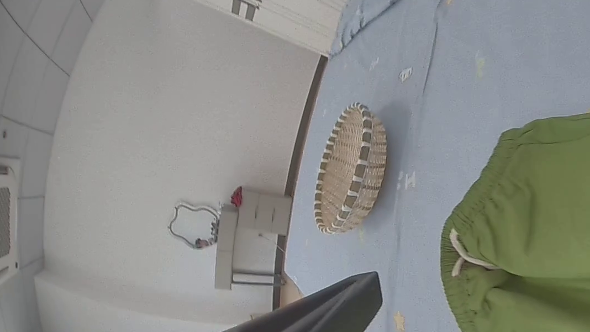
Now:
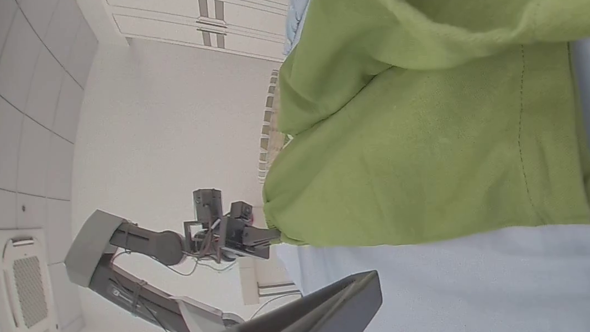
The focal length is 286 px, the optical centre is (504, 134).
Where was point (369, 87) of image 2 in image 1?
out of view
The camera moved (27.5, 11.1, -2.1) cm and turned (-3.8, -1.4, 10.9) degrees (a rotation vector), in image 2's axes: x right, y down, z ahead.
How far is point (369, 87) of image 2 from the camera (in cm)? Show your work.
Match in image 1: out of view, so can't triangulate
Depth by eye: about 18.4 cm
